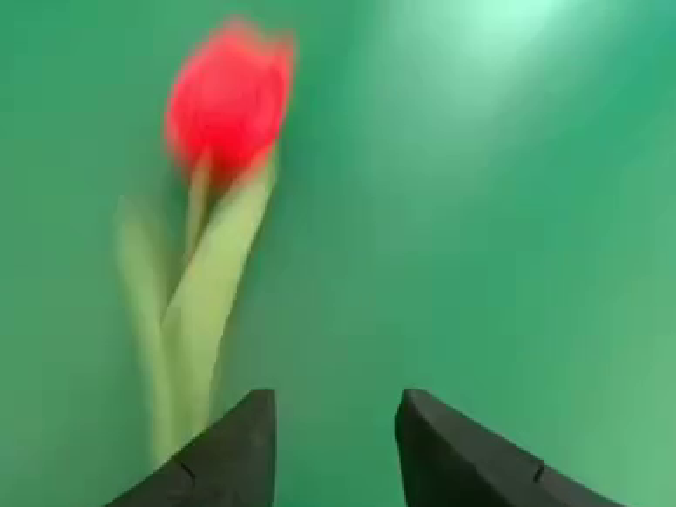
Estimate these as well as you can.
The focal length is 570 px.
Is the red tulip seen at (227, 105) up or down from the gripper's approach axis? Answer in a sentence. For pointing at the red tulip seen at (227, 105), the required vertical shift in the gripper frame is up.
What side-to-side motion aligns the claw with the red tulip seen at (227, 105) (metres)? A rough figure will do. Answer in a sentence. The lateral shift required before the jaws line up with the red tulip seen at (227, 105) is 0.02m to the left.
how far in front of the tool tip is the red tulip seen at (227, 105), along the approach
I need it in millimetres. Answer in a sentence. The remaining forward travel before the fingers are even with the red tulip seen at (227, 105) is 76mm.
